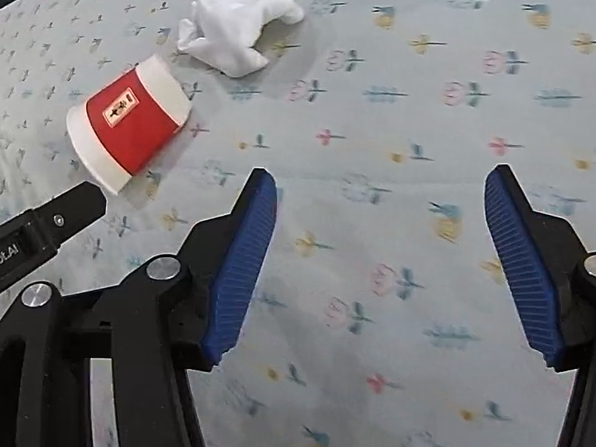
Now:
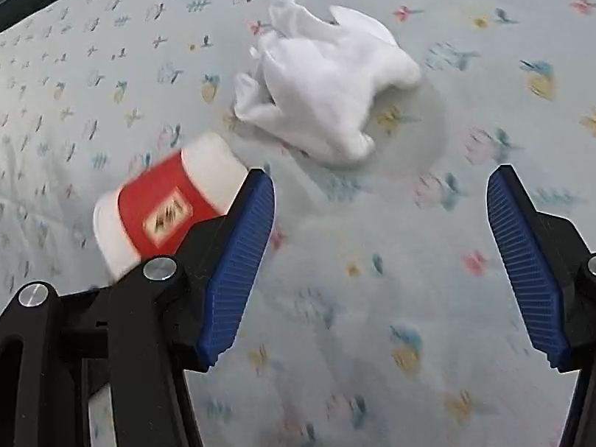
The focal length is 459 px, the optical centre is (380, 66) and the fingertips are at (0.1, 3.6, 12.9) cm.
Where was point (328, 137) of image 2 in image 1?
[235, 53]
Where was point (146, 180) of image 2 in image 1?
[108, 89]
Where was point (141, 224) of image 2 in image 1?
[101, 114]
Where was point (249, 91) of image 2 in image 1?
[188, 30]
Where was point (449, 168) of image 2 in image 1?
[314, 76]
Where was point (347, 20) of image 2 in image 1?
out of view
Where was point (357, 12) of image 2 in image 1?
out of view
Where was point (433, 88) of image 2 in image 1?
[312, 25]
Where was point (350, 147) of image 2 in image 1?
[248, 59]
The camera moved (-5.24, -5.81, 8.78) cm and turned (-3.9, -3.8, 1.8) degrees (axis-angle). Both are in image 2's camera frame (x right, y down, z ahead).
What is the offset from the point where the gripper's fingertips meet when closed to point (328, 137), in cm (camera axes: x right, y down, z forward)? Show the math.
Same point in image 1: (235, 53)
Lens distortion: small
Without the rotation = (235, 53) rotated by (3.9, 3.8, -1.8) degrees = (267, 26)
Shift in y = 26 - 137 = -111 px
Pixels from centre = 26 - 66 = -40 px
Depth = (focal length × move down - pixels from centre × move ahead) / shift = (459 × (-5.81) - (-40) × 8.78) / (-111) = (-2666.79 - (-351.2)) / (-111) = -2315.59 / (-111) = 20.9 cm
Right of the camera = (x - centre x) × depth / focal length = (328 - 380) × 20.9 / 459 = -2.4 cm
Down from the camera = (y - centre y) × depth / focal length = (137 - 66) × 20.9 / 459 = 3.2 cm
Offset = (right, down, depth) - fingertips = (-2.4, 3.2, 20.9) - (0.1, 3.6, 12.9) = (-2.5, -0.4, 8.0) cm
Is that point where the fingertips would close? no
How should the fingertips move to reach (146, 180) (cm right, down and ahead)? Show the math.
Same point in image 1: (108, 89)
Lens distortion: too large to triangulate
Depth ≈ 20.9 cm
Right of the camera ≈ -12.0 cm
Down from the camera ≈ 5.9 cm
Offset = (right, down, depth) - fingertips = (-12.0, 5.9, 20.9) - (0.1, 3.6, 12.9) = (-12.1, 2.3, 8.0) cm
Is that point where the fingertips would close? no
